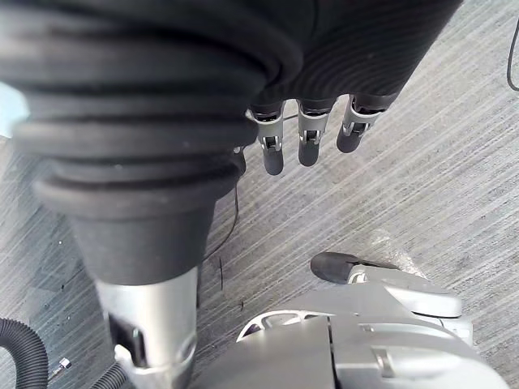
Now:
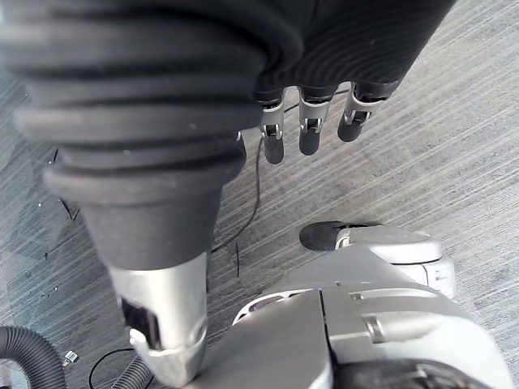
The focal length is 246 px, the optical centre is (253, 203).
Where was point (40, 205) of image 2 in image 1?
[60, 242]
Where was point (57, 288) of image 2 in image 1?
[70, 317]
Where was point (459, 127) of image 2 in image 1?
[402, 132]
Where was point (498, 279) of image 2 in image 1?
[461, 268]
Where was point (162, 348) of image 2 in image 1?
moved
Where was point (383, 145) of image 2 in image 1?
[338, 156]
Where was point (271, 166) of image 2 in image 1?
[246, 186]
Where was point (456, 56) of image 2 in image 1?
hidden
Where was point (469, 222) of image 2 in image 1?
[424, 215]
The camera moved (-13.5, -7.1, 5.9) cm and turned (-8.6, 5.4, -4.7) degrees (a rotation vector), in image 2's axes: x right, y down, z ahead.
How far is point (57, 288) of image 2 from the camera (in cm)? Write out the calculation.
Same point in image 1: (70, 317)
Lens distortion: small
Without the rotation = (70, 317) rotated by (8.6, -5.4, 4.7) degrees = (35, 265)
Shift in y = 265 - 288 = -23 px
Pixels from centre = 265 - 203 = 62 px
Depth = (focal length * move down - pixels from centre * move ahead) / shift = (246 * (-7.1) - 62 * 5.9) / (-23) = (-1746.6 - 365.8) / (-23) = -2112.4 / (-23) = 91.8 cm
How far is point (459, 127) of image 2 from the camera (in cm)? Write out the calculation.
Same point in image 1: (402, 132)
Lens distortion: small
Without the rotation = (402, 132) rotated by (8.6, -5.4, 4.7) degrees = (385, 107)
Shift in x = 385 - 459 = -74 px
Pixels from centre = 385 - 253 = 132 px
Depth = (focal length * move right - pixels from centre * move ahead) / shift = (246 * (-13.5) - 132 * 5.9) / (-74) = (-3321 - 778.8) / (-74) = -4099.8 / (-74) = 55.4 cm
